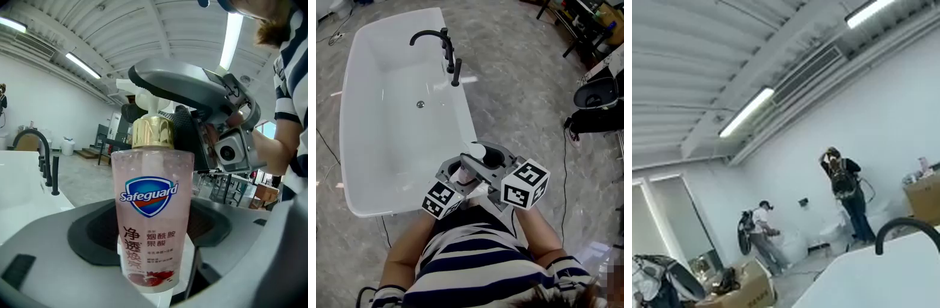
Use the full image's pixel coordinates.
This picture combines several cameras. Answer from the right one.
Depth check: is the point at (657,47) in front of the point at (911,273) from the camera's point of view?
(A) No
(B) Yes
Answer: A
For this image, determine the depth of the point at (832,223).
(A) 3.6m
(B) 1.2m
(C) 2.1m
Answer: A
Give me the range from the camera to the point at (883,49).
(A) 10.3m
(B) 5.7m
(C) 3.1m
Answer: C
What is the distance between the point at (657,47) and the point at (911,273), measured point to point?
(A) 2.7m
(B) 4.4m
(C) 1.6m
Answer: A
What's the distance to the point at (657,176) from the camera position?
(A) 2.2m
(B) 3.5m
Answer: B
What depth would a depth sensor at the camera report for the point at (904,132)?
(A) 6.5m
(B) 3.3m
Answer: B
